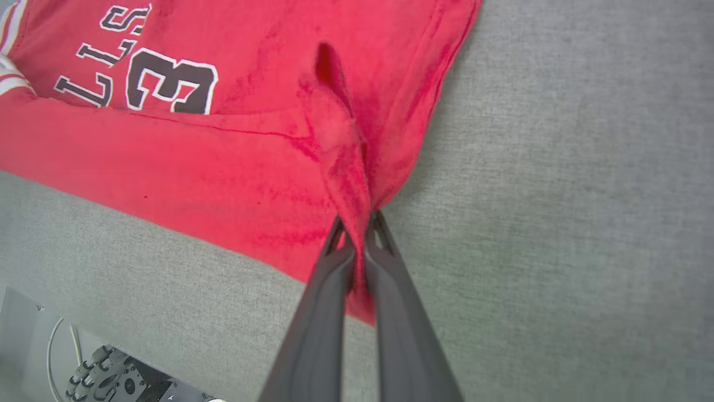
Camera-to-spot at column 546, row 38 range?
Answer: Depth: 126 mm.
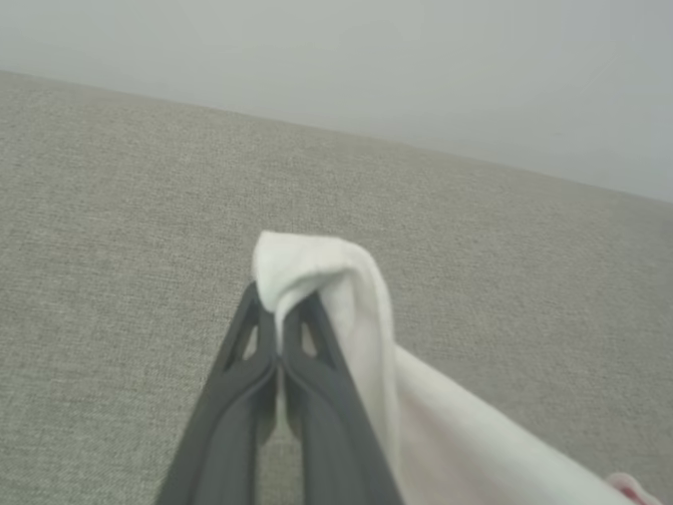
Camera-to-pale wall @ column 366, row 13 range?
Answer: Depth: 511 mm.
